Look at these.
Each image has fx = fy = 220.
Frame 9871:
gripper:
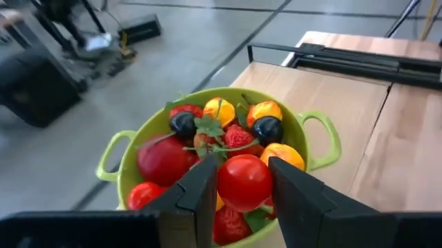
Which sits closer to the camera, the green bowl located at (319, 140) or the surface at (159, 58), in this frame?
green bowl located at (319, 140)
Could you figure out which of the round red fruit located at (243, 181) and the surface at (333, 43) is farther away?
surface at (333, 43)
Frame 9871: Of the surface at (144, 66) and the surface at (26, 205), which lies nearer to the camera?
surface at (26, 205)
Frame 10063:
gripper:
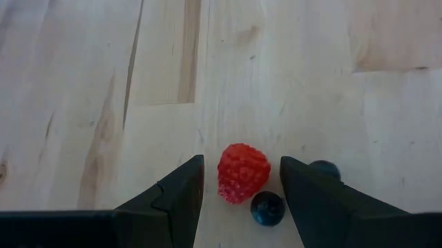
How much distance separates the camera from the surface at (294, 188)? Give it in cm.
9.0
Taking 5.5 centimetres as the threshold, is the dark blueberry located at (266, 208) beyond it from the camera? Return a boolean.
true
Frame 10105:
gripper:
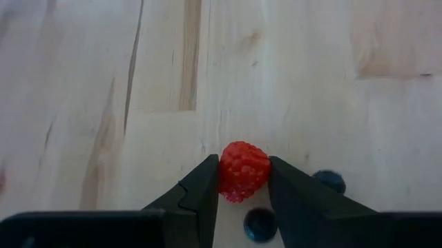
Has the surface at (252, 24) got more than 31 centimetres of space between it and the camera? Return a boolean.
false
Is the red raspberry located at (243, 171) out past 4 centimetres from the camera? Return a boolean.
true
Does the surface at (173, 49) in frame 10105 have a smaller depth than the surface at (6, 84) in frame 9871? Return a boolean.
true
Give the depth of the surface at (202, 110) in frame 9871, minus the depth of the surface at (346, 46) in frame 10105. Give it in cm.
8.5
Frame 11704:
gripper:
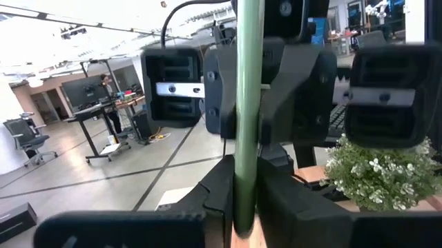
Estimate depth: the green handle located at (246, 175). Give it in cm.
8.4
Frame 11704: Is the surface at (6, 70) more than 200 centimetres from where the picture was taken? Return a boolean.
true
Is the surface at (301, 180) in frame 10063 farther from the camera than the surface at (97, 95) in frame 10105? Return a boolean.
false
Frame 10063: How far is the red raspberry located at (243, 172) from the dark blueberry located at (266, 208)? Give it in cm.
2.0
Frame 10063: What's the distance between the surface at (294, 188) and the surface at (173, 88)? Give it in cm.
8.9
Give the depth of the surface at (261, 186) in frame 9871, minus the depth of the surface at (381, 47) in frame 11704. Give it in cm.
-3.9
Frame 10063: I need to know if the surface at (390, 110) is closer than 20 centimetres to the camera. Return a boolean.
true
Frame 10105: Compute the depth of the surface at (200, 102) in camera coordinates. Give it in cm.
13.0
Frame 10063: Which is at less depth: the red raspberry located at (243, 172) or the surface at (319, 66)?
red raspberry located at (243, 172)
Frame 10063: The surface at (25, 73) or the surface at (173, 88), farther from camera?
surface at (25, 73)
